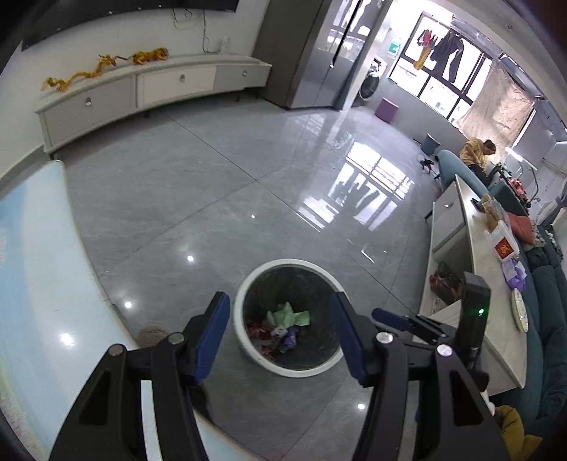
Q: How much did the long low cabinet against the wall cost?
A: The photo can't show what the cabinet cost.
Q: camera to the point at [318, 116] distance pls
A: Around 190.0 centimeters
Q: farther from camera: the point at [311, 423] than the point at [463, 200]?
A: No
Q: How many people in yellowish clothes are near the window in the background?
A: One person
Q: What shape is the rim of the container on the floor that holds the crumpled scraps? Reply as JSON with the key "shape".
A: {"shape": "round"}
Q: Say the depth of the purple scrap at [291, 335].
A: Around 52.7 centimeters
